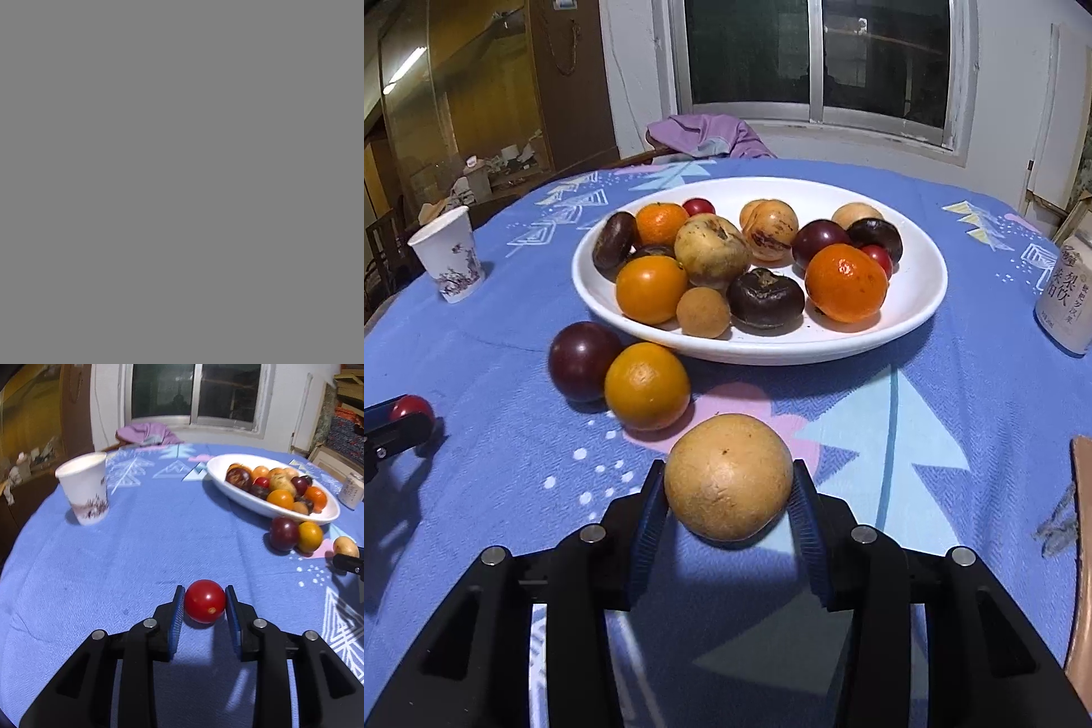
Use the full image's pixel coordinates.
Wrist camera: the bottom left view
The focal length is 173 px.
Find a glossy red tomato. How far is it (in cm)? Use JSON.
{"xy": [204, 601], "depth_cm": 10.3}
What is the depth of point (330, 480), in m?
0.442
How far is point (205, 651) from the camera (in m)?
0.111
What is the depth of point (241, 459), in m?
0.341
